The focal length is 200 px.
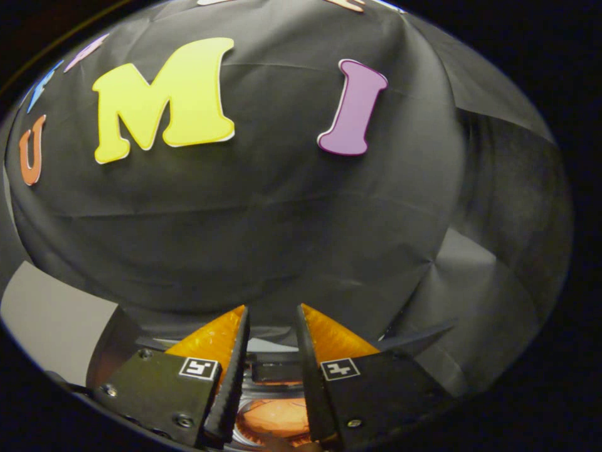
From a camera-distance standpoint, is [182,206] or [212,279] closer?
[182,206]

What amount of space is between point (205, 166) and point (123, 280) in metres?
0.59

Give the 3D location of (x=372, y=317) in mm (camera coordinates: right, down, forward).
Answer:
(280, 389, 650)

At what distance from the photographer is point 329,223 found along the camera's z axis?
520 mm

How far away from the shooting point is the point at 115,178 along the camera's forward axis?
0.30 meters

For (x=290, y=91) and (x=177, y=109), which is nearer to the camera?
(x=177, y=109)

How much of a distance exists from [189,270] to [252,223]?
26.6 cm

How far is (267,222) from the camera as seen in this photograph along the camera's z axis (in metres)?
0.48

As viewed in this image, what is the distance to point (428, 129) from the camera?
37.9 cm

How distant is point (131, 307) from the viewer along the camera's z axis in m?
0.55

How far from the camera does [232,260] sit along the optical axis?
1.718 ft

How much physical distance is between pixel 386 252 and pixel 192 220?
531 millimetres

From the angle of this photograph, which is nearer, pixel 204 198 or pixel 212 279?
pixel 204 198

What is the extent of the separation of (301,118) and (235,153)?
0.15 meters

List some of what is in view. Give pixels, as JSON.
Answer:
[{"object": "pale grey panel", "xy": [53, 321]}, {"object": "washing machine", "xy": [272, 370]}]

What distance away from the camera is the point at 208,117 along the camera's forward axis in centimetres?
28.6

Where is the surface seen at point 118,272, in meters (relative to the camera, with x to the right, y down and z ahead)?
(-0.623, 0.187, 0.463)

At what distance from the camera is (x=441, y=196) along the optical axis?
17.74 inches
